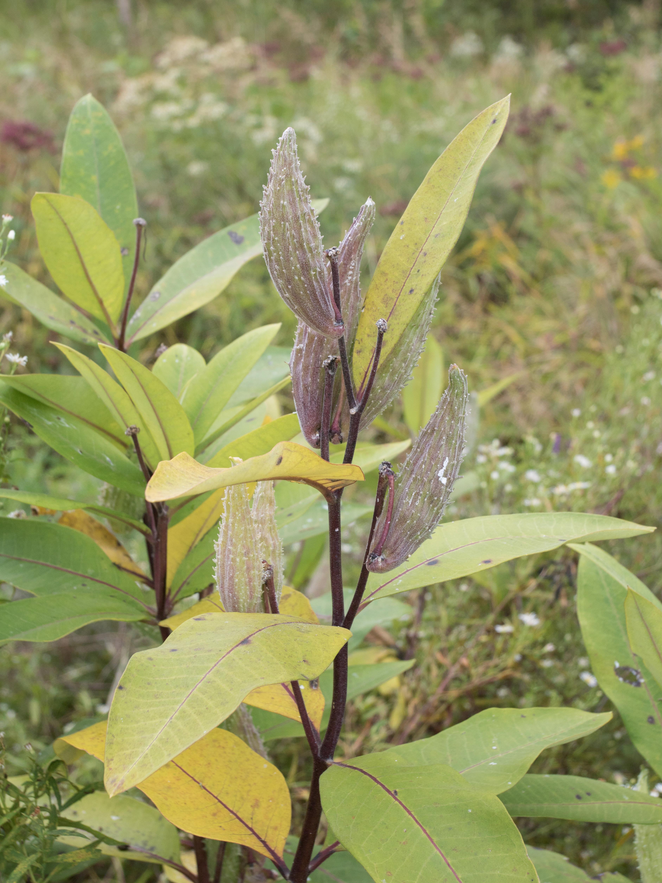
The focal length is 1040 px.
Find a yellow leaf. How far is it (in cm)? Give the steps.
Pixel: (213, 789)
Edge pixels: (62, 736), (289, 821)
Apparent span = sqrt((289 - 62)^2 + (821 - 736)^2) = 242 px
True span: about 10.8 cm
Distance = focal length * true span / apparent span = 1040 * 10.8 / 242 = 46.4 cm
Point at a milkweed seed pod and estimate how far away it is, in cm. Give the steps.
Pixel: (325, 346)
Edge pixels: (308, 442), (368, 199)
Apparent span = sqrt((368 - 308)^2 + (442 - 199)^2) = 250 px
True span: about 10.0 cm
Distance = focal length * true span / apparent span = 1040 * 10.0 / 250 = 41.6 cm
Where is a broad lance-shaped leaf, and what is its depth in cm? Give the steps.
Pixel: (424, 237)
Edge pixels: (355, 383), (506, 97)
Apparent span = sqrt((506 - 355)^2 + (383 - 97)^2) = 323 px
True span: about 12.6 cm
Distance = focal length * true span / apparent span = 1040 * 12.6 / 323 = 40.6 cm
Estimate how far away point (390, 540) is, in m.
0.420
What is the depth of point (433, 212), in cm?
40.6
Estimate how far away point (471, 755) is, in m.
0.488
